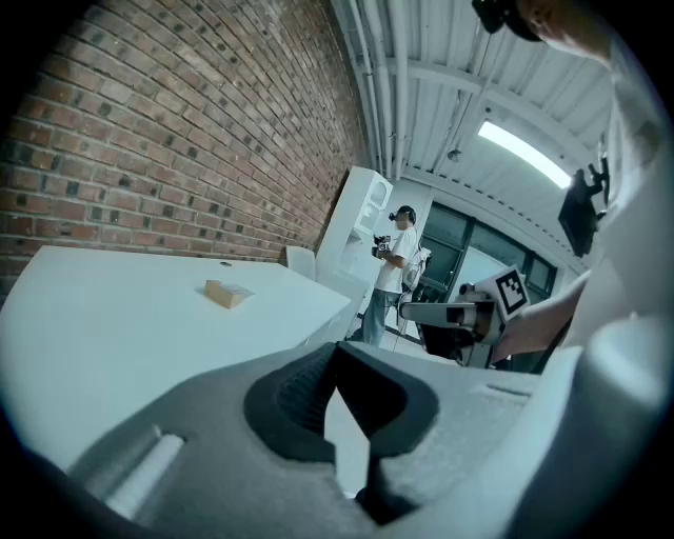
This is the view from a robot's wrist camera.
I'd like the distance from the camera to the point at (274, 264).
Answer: 41 in
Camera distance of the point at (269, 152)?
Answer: 28 in
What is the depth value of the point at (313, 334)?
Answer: 18 in
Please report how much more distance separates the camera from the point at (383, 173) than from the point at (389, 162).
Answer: 16 in
